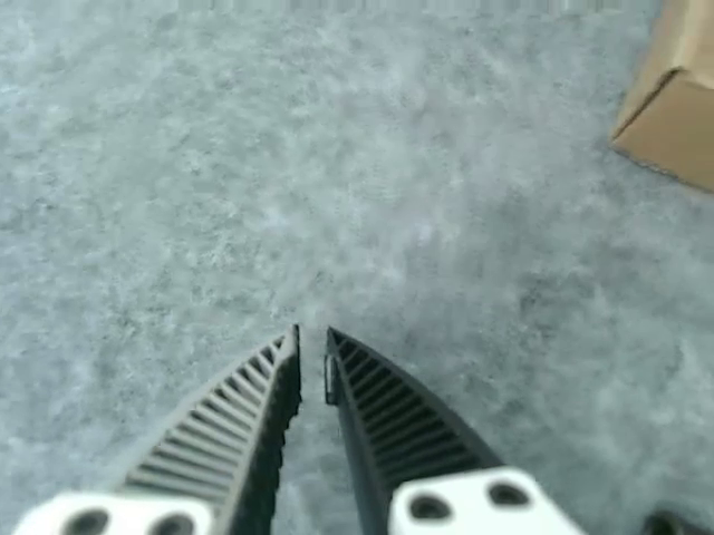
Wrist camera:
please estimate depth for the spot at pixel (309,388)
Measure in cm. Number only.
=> 15.4
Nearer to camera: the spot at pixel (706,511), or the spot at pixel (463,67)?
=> spot at pixel (706,511)
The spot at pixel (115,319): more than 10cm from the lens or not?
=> yes
